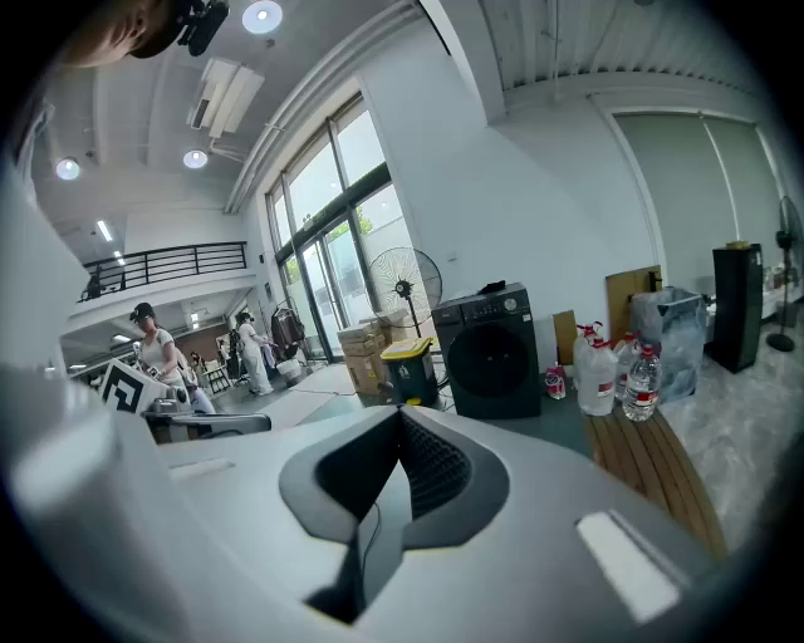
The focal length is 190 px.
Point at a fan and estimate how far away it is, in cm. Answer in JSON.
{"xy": [406, 278], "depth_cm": 192.5}
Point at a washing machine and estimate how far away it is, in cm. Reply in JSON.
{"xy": [486, 335], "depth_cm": 108.5}
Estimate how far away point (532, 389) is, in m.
1.011
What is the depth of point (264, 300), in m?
4.464
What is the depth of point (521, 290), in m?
0.944
